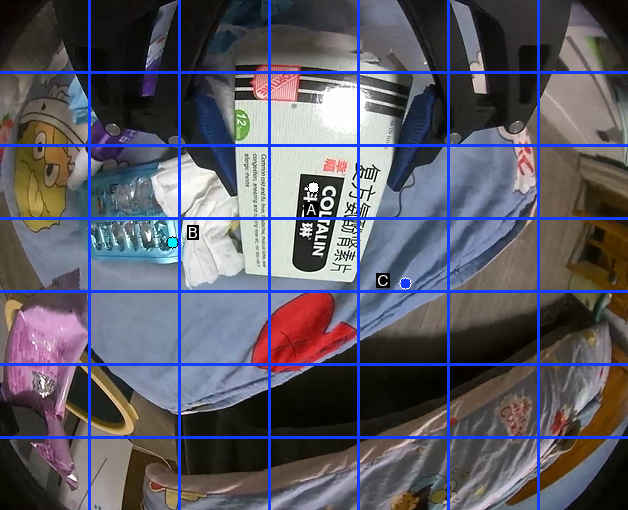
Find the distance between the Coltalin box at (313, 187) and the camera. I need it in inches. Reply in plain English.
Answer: About 4.2 inches.
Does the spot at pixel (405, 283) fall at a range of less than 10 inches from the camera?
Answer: Yes.
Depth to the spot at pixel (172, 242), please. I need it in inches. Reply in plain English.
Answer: It's about 5.5 inches away.
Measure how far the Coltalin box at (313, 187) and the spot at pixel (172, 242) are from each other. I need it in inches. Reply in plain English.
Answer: About 4.0 inches apart.
